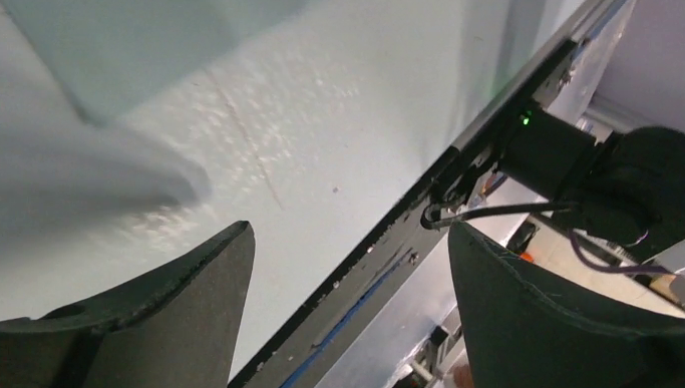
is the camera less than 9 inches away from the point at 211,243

Yes

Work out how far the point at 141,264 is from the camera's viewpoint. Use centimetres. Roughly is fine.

14 centimetres

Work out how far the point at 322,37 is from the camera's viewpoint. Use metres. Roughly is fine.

0.14 metres

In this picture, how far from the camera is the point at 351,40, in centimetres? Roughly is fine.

16 centimetres

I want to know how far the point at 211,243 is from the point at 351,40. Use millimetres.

87 millimetres

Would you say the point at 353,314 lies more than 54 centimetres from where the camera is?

No

